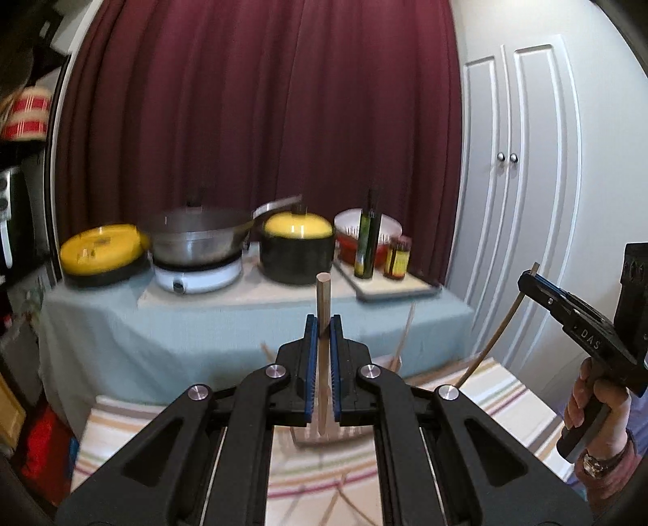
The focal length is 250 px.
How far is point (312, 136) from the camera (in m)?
0.86
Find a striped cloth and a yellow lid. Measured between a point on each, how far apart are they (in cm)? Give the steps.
Striped cloth: at (304, 475), depth ≈ 28.5 cm
Yellow lid: at (295, 225), depth ≈ 62.1 cm
Gap in the image plane ≈ 43.1 cm
Depth gap = 62.1 - 28.5 = 33.6 cm
Total distance = √(gap in the image plane² + depth gap²) = √(43.1² + 33.6²) = 54.6 cm
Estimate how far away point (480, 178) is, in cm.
91.0
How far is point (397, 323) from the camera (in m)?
0.60
